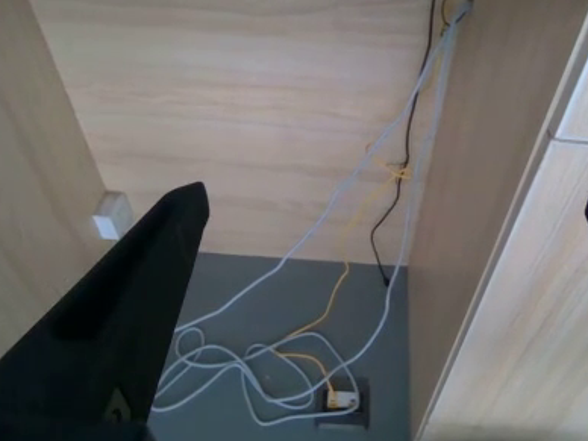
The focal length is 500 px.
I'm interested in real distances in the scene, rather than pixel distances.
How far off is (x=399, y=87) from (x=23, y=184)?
2.293ft

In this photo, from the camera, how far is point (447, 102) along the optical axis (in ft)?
2.859

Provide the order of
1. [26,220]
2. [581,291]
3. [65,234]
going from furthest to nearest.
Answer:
1. [65,234]
2. [26,220]
3. [581,291]

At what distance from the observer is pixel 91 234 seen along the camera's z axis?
4.002 ft

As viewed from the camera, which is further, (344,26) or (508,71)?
(344,26)

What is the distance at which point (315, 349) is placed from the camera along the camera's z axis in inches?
46.65

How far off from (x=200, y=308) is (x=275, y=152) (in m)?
0.441

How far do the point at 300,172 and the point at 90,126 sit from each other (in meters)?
0.449

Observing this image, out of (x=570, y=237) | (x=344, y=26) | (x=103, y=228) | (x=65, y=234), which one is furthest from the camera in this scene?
(x=103, y=228)

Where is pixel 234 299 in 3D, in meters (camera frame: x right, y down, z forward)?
(-0.140, 0.197, 1.291)

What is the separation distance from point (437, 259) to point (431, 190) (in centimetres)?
17.7

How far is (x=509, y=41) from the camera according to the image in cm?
51.4

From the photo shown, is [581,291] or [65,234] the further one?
[65,234]

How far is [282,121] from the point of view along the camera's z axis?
104.5 centimetres

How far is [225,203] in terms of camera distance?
4.116 feet

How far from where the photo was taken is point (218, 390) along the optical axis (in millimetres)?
1152

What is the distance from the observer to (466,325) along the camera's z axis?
63.0 cm

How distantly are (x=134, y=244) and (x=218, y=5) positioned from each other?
34.57 inches

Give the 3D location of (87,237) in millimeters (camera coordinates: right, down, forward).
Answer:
(-447, 38, 1199)

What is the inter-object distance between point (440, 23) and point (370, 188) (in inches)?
16.30

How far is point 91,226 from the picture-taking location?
121.6 cm

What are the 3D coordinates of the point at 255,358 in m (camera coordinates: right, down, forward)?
(-0.082, 0.317, 1.186)
